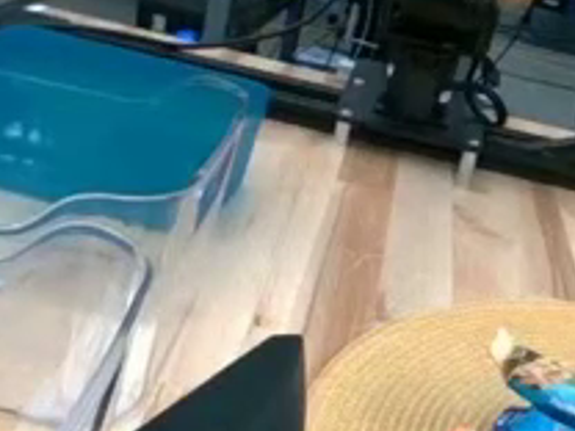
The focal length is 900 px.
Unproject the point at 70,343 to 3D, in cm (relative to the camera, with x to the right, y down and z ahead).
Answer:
(-9.7, 5.9, 41.7)

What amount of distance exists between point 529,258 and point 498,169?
0.168 metres

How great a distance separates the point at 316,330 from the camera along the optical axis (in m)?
0.462

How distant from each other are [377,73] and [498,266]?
321 mm

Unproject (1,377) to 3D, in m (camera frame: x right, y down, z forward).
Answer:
(-0.118, 0.068, 0.386)

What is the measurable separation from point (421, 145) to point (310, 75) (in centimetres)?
19.0

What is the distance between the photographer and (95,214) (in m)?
0.540

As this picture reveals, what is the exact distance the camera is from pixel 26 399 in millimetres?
375

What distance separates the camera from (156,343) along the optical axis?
429 mm

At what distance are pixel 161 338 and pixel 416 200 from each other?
0.902 ft

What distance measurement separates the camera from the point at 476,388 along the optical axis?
435 mm

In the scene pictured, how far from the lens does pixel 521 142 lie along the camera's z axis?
748 millimetres

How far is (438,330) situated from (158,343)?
151 mm

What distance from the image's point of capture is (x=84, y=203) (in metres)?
0.536

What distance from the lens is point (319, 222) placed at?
0.584m

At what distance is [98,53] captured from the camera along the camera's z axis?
629 millimetres

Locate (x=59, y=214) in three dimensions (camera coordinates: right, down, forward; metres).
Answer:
(-0.130, -0.001, 0.531)
